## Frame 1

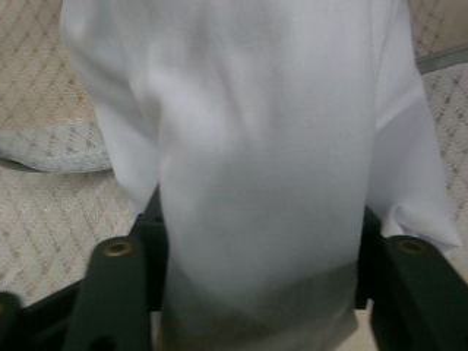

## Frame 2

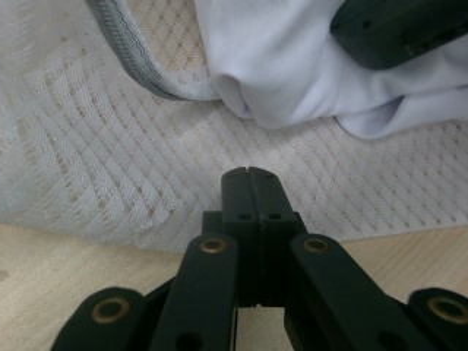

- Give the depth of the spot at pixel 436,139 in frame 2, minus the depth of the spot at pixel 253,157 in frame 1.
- 71mm
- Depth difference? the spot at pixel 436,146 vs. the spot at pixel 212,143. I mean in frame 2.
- 27mm
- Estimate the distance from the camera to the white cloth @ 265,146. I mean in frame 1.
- 65mm
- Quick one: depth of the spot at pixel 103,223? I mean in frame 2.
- 94mm
